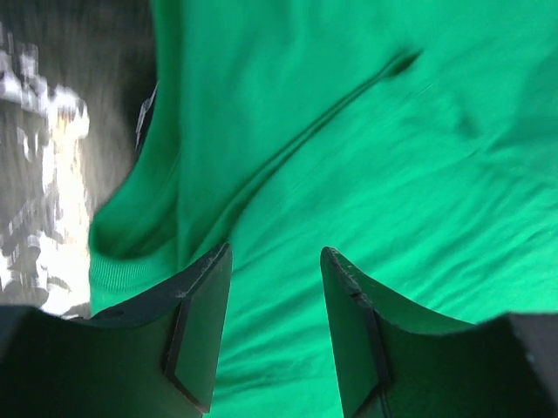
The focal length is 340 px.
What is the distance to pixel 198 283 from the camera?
0.10 metres

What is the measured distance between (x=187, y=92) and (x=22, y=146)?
0.07 metres

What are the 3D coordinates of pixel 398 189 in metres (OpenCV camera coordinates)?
(0.073, -0.014, 0.212)

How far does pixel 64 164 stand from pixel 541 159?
0.30 metres

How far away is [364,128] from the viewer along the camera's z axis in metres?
0.18

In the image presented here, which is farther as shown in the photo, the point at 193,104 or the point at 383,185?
the point at 383,185

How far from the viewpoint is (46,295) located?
161mm

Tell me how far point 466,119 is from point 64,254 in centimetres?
22.7

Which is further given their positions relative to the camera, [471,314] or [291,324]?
[471,314]

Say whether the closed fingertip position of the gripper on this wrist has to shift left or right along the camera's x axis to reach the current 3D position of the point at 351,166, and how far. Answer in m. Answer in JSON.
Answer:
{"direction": "right", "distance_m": 0.040}

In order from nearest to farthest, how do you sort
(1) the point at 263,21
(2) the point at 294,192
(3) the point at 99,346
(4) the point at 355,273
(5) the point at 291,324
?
1. (3) the point at 99,346
2. (4) the point at 355,273
3. (1) the point at 263,21
4. (2) the point at 294,192
5. (5) the point at 291,324

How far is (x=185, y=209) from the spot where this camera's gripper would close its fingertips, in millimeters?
46

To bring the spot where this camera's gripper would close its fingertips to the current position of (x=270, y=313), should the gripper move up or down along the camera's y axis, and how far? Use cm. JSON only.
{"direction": "down", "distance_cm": 4.3}

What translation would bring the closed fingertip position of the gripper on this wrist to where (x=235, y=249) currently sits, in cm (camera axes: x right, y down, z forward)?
(-2.1, 0.0, 2.5)

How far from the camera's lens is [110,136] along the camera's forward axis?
0.15 m

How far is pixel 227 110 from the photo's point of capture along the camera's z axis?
154mm

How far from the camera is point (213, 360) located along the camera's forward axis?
118 mm

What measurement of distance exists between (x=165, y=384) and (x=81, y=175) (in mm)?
112

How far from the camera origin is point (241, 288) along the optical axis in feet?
0.63

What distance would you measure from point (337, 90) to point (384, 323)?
0.13 m

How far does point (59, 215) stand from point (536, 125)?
291mm

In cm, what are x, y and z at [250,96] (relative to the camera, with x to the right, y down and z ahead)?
(-1.4, -5.3, 15.5)

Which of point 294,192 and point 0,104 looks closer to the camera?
point 0,104

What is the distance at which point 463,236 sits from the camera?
0.25m

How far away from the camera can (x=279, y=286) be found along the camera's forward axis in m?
0.20

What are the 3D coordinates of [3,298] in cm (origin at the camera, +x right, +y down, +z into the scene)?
(-12.7, 4.0, 15.4)

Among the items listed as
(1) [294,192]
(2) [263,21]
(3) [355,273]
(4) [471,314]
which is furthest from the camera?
(4) [471,314]
